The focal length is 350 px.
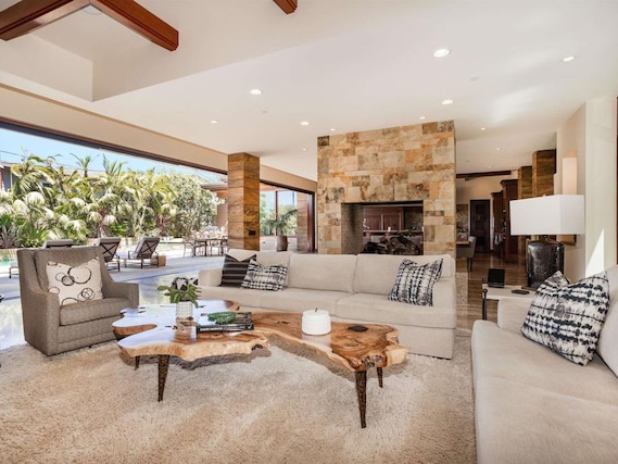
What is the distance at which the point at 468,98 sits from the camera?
14.8 ft

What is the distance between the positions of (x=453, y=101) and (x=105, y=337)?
4.84 metres

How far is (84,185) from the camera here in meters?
9.39

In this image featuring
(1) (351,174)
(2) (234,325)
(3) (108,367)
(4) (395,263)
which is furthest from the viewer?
(1) (351,174)

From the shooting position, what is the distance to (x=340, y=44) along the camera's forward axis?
314 cm

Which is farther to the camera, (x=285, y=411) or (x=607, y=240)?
(x=607, y=240)

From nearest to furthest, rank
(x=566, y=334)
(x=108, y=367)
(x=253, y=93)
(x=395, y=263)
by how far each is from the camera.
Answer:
(x=566, y=334)
(x=108, y=367)
(x=395, y=263)
(x=253, y=93)

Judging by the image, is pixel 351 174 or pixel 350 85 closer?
pixel 350 85

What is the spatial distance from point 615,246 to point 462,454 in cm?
438

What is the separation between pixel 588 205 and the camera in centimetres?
467

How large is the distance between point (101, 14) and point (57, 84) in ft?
3.57

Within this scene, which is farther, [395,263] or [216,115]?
[216,115]

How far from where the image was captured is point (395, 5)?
2.76 meters

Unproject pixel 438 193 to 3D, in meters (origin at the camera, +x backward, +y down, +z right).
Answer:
(-5.65, -0.61, 2.06)

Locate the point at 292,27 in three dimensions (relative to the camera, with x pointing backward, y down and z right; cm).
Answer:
(-312, -183, -15)

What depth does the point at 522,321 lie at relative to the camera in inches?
89.3

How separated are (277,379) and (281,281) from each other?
135 cm

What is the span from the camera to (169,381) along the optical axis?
2405 mm

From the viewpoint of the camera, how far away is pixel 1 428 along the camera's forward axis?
6.02 ft

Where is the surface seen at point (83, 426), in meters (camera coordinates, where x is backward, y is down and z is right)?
(-1.87, 1.06, -1.23)

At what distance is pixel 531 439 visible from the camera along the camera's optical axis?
111 cm

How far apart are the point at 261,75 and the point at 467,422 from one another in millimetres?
3540

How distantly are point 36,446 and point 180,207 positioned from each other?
1336 centimetres
